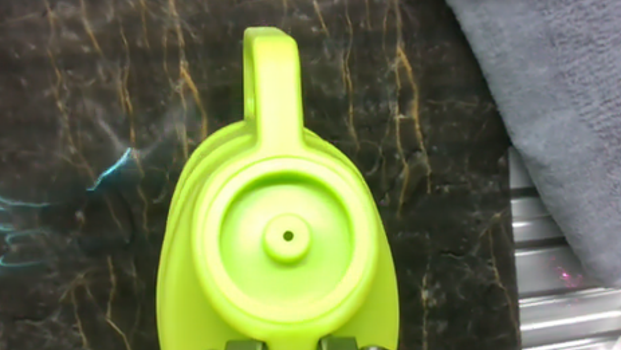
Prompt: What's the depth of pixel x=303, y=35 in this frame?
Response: approx. 40.7 centimetres

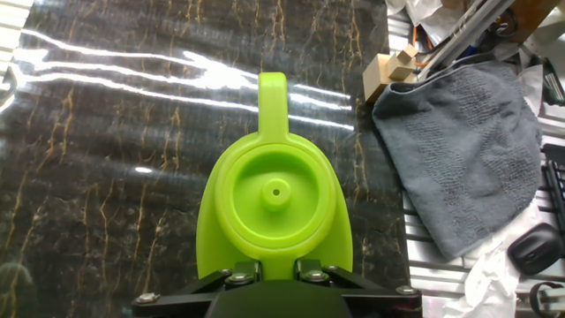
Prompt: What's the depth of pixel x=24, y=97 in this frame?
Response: approx. 55.0 centimetres

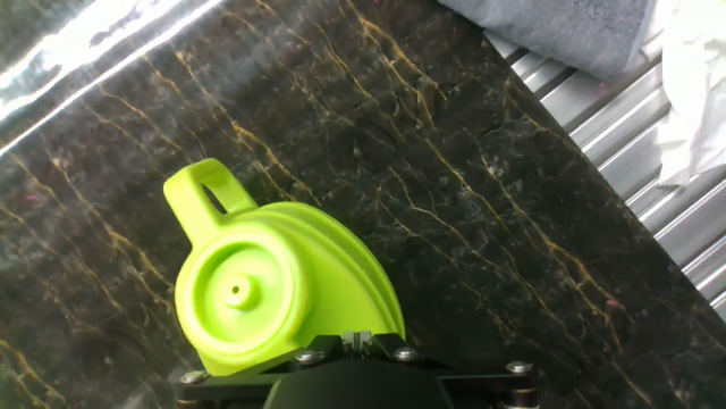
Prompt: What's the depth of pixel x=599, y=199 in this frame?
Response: approx. 45.9 centimetres

